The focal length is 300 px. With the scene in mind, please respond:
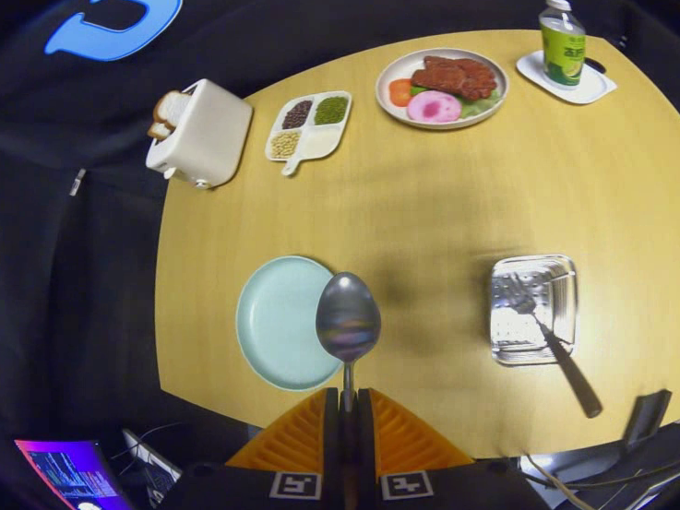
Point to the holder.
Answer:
(533, 309)

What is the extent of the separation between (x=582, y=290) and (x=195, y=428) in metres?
1.283

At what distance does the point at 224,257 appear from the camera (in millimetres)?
537

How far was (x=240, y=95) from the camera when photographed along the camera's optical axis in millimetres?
679

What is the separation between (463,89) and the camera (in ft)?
1.133

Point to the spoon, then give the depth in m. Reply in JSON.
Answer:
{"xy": [348, 318], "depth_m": 0.145}

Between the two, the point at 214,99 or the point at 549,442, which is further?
the point at 214,99

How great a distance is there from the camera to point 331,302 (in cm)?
14.9

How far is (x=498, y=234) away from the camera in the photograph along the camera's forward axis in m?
0.328

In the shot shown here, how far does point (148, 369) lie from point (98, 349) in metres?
0.212

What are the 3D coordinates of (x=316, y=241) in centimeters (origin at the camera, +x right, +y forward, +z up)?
(-3.4, 44.6, 2.4)

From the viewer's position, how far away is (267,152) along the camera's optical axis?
0.522 metres

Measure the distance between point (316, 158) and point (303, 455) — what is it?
465 millimetres

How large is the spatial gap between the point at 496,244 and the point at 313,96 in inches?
18.00

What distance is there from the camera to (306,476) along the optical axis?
2.41 inches

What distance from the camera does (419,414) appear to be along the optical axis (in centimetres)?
32.2

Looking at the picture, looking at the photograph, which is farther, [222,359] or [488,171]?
[222,359]

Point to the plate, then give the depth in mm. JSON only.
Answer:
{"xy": [275, 323], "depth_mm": 445}

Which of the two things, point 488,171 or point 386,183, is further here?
point 386,183

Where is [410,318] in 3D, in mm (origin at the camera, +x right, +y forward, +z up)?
(86, 358, -89)
